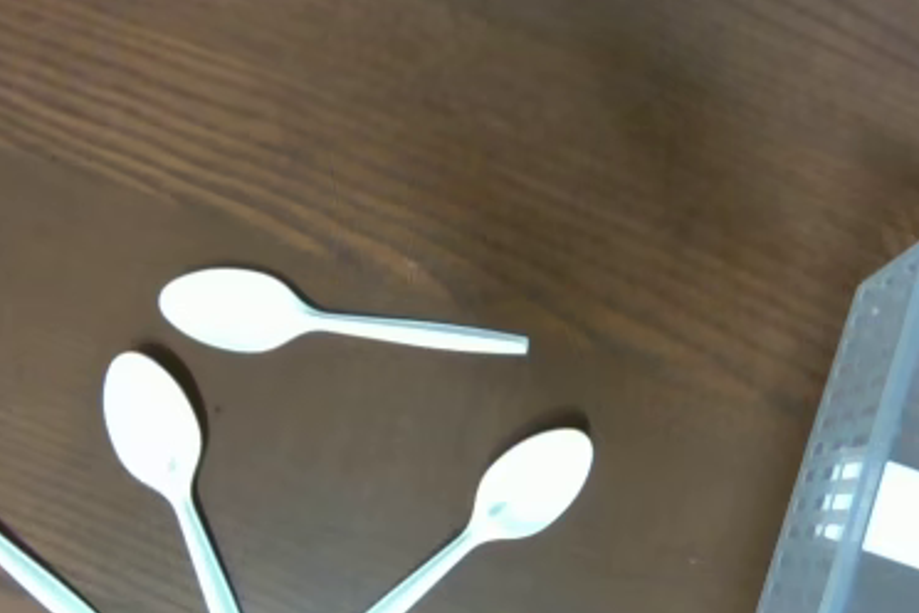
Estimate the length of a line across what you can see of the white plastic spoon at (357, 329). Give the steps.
Actual span ≈ 16.4 cm
Endpoints: (162, 297), (513, 355)
Span in pixels = sqrt((513 - 162)^2 + (355 - 297)^2) = 356 px
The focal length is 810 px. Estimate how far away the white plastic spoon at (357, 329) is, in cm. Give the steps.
Distance from the camera = focal length * actual span / span in pixels = 810 * 16.4 / 356 = 37.3 cm
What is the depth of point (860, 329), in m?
0.378
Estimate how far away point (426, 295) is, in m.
0.385
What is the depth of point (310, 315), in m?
0.375
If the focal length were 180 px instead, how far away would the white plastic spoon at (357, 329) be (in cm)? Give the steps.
Distance from the camera = focal length * actual span / span in pixels = 180 * 16.4 / 356 = 8.3 cm
